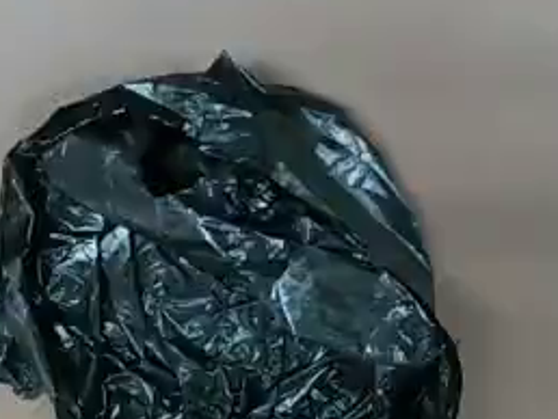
The Euclidean distance from the black bag at <230, 342> to the spot at pixel <115, 132> measures 18 centimetres.
The front-to-back separation from the spot at pixel <141, 171> back to the spot at pixel <492, 344> is 11 centimetres.
The vector from the spot at pixel <492, 344> to the spot at pixel <100, 46> has a length of 35 centimetres.
The segment joining the spot at pixel <407, 48> and the spot at pixel <141, 171> has a length of 20 centimetres.
The distance separating the spot at pixel <167, 273> and the spot at pixel <150, 251> is roughly 2 centimetres.
From the lens, the black bag at <230, 342> is about 61 centimetres away.
The estimated depth of the spot at pixel <407, 48> from the camera is 56 centimetres.
The distance between the lens and the spot at pixel <167, 273> is 60 centimetres.
